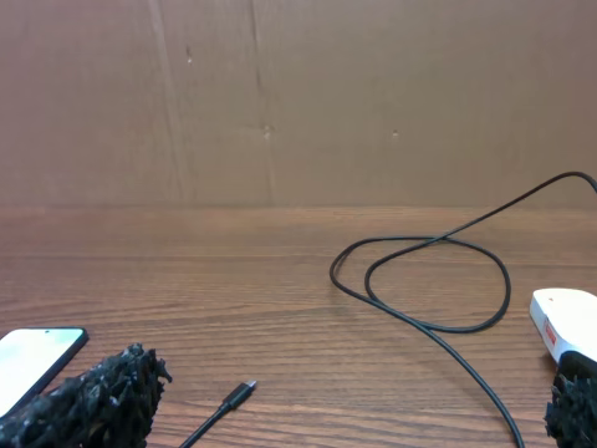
Projected onto the approach axis, the distance from the fingertips to the phone at (x=13, y=371) comes to 7in.
The left-right offset of the phone at (x=13, y=371) with respect to the end effector is 11in left.
In the wrist camera image, pointing straight at the phone at (x=13, y=371) requires the gripper to move down.
